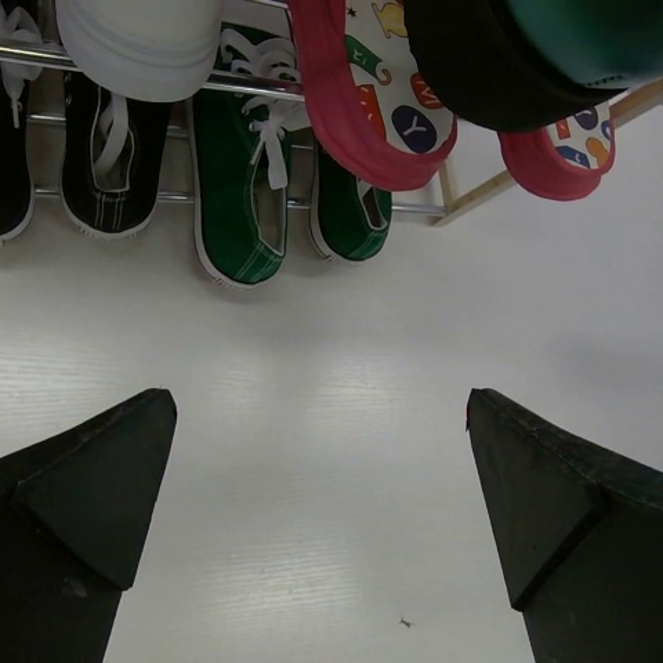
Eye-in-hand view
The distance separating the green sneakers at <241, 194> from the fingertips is 28 cm.
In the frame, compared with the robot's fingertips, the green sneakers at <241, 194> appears higher.
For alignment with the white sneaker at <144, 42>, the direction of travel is left.
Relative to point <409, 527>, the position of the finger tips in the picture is higher.
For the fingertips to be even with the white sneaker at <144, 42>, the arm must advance 16 cm.
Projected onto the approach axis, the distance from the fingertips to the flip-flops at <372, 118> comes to 17 cm.
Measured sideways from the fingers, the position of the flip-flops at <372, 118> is 2 cm to the right.
